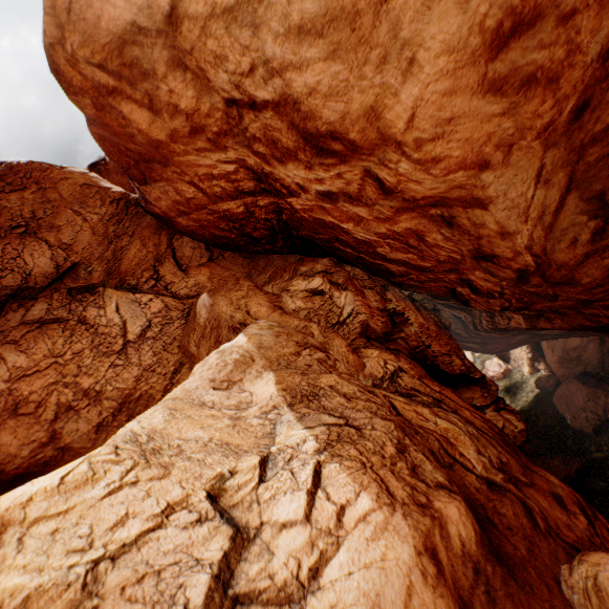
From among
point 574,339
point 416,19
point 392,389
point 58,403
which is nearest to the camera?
point 416,19

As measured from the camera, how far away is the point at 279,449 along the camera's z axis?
643 cm

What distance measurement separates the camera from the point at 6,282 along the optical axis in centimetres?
1615

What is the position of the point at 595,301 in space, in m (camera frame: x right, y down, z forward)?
(9.76, -0.10, 11.15)

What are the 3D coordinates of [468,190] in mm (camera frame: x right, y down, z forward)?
(4520, -3153, 9225)

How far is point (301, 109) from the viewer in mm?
8698

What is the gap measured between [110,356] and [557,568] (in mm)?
14644

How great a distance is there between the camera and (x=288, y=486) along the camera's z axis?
5.69 metres

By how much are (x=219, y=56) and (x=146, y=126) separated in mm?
4113

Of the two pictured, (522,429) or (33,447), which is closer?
(33,447)

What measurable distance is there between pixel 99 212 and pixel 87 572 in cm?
1835

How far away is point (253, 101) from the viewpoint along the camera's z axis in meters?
9.28

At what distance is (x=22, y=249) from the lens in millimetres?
16768

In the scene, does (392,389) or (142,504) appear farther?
(392,389)

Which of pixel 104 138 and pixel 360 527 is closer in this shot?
pixel 360 527

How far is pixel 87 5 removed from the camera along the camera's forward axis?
28.6 ft

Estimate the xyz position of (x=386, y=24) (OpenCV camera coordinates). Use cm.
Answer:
(178, -609, 728)

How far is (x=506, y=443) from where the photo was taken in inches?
347

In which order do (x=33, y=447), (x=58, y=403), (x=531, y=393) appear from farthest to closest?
(x=531, y=393) → (x=58, y=403) → (x=33, y=447)

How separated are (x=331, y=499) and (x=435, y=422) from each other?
4309 millimetres

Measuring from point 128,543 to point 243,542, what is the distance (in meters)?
1.73

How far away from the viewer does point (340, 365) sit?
1071 cm

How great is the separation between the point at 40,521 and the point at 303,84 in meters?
10.1
